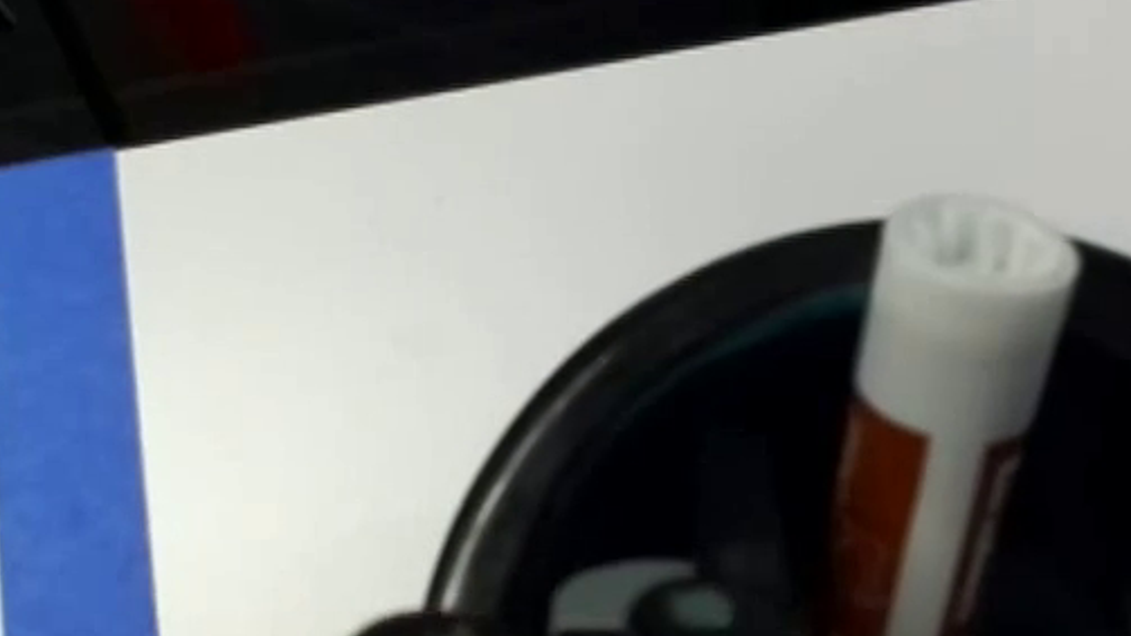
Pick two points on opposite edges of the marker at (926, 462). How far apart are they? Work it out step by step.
True size ≈ 1.7 cm
Opposite edges: (847, 437), (1007, 488)
Size in pixels = √((1007 - 847)² + (488 - 437)²) = 168 px
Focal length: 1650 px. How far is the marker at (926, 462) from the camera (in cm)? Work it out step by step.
Depth = focal length · true size / size in pixels = 1650 · 1.7 / 168 = 16.7 cm
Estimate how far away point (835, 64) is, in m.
0.277
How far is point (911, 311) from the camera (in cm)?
15.5
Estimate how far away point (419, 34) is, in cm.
109.4
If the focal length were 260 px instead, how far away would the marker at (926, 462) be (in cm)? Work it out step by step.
Depth = focal length · true size / size in pixels = 260 · 1.7 / 168 = 2.6 cm
